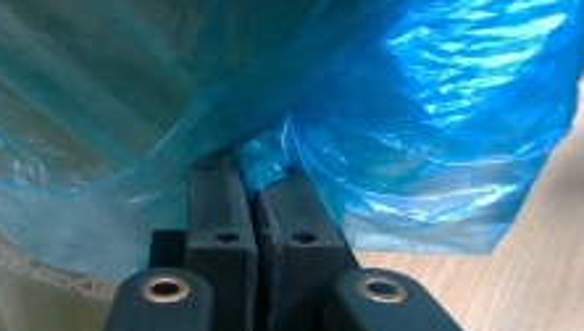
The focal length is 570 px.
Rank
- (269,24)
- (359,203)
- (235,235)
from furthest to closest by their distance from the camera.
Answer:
(359,203)
(269,24)
(235,235)

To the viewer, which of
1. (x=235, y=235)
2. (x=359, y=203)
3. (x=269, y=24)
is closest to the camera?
(x=235, y=235)

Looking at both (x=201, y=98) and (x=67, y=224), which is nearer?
(x=201, y=98)

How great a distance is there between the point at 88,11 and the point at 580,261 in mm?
316

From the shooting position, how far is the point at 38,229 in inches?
4.94

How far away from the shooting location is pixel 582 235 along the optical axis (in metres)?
0.356

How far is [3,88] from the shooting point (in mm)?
91

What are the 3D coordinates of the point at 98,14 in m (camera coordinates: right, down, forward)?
(-0.034, -0.027, 0.098)

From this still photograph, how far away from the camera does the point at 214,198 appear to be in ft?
0.297

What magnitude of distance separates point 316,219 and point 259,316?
0.056 feet

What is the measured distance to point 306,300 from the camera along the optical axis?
8.2 centimetres

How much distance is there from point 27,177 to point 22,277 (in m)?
0.059

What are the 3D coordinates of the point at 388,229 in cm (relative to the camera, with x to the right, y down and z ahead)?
(2.2, 1.5, 14.0)

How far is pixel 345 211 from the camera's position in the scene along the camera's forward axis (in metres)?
0.130

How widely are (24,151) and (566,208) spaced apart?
1.114 feet

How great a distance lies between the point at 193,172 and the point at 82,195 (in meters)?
0.028

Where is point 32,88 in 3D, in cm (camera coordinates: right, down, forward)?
(-4.3, -1.3, 9.0)

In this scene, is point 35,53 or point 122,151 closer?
point 35,53

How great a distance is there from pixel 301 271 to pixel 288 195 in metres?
0.018

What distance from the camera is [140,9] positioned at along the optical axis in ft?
0.321

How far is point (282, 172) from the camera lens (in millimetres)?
108

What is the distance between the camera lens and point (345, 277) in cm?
7.9

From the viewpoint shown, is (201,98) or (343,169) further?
(343,169)
